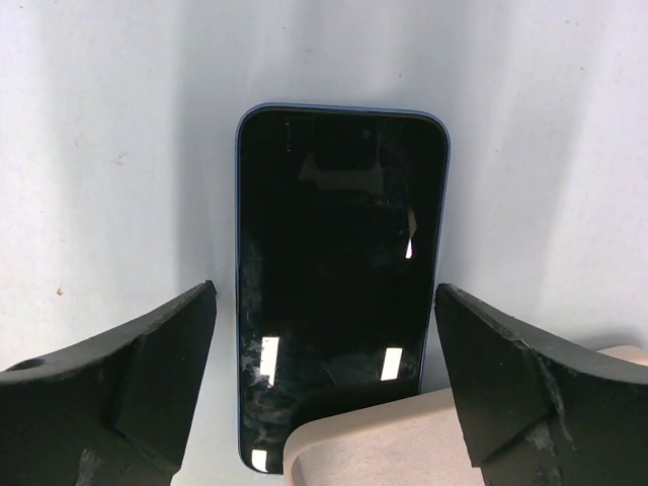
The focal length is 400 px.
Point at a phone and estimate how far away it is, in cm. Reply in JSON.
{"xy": [340, 191], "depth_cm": 14.6}
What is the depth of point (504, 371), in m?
0.092
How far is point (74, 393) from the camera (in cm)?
6.6
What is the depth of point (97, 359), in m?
0.077
